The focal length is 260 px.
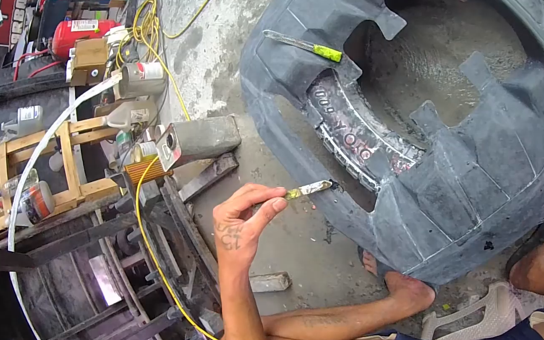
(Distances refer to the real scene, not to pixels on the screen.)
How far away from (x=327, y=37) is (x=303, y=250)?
24.47 inches

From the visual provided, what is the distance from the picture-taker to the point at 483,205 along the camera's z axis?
0.772 feet

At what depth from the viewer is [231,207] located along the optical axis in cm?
33.1

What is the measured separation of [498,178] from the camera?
0.710 feet

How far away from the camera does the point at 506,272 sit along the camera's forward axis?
38.1 centimetres

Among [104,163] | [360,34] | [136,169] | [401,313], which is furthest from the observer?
[104,163]

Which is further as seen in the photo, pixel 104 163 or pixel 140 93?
pixel 104 163

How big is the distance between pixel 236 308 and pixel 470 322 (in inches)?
25.16

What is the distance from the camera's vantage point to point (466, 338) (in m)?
0.324

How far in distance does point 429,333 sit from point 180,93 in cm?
124.1

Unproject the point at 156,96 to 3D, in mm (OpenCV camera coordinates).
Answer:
(-609, -390, 1215)

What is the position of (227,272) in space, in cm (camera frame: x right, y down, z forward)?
(-6.4, 13.7, 32.7)

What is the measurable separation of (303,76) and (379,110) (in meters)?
0.232

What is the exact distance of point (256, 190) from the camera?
335mm

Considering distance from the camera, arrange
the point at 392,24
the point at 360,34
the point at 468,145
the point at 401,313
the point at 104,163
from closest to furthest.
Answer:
the point at 468,145, the point at 392,24, the point at 401,313, the point at 360,34, the point at 104,163

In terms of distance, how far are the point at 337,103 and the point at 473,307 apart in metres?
0.578

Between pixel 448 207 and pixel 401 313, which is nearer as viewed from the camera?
pixel 448 207

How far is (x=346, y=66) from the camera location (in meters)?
0.356

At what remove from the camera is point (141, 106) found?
1.145 m

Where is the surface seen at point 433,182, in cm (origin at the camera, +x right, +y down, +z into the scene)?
(19.5, 1.2, 27.0)

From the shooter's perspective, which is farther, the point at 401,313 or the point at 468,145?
the point at 401,313

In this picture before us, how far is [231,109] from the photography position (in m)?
0.869

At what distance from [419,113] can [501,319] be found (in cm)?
46.6
